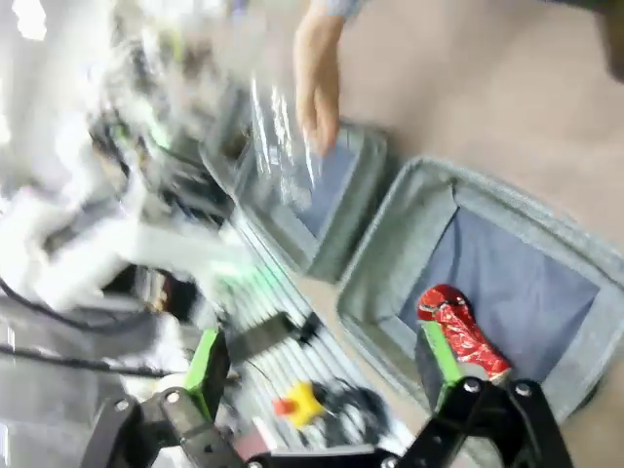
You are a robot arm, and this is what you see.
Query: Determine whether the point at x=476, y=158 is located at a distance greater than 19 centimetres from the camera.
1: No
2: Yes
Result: 2
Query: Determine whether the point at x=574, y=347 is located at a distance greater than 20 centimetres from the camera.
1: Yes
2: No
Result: 1
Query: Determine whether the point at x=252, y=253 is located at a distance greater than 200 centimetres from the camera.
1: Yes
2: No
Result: 2
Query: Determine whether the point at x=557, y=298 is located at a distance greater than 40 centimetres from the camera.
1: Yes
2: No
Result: 2
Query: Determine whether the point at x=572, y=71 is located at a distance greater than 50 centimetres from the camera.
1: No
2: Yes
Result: 1
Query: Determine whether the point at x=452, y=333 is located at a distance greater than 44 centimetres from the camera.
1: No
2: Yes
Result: 1
